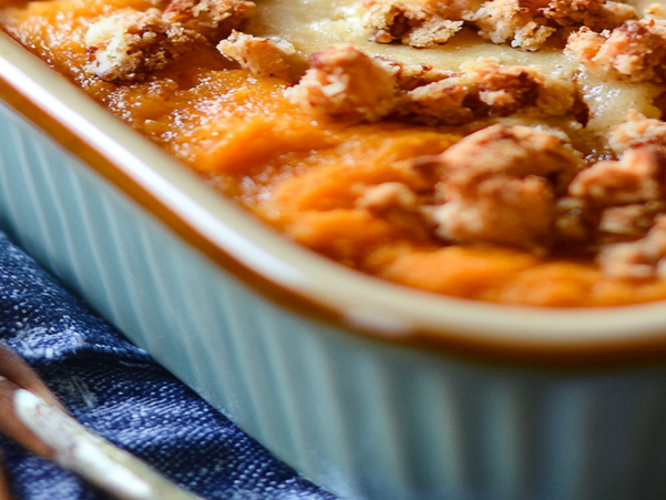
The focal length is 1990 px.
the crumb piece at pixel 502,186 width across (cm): 2.5
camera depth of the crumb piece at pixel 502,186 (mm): 309
